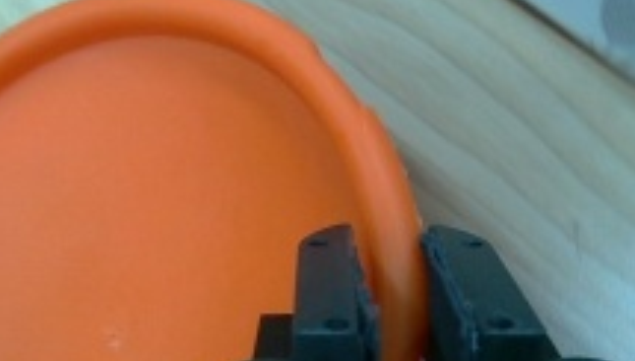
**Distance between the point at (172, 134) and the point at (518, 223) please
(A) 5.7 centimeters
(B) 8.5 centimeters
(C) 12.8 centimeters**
(B)

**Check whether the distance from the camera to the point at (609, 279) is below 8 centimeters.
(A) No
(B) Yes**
(A)

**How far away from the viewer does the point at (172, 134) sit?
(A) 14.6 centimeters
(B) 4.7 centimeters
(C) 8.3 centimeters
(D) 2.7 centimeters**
(A)

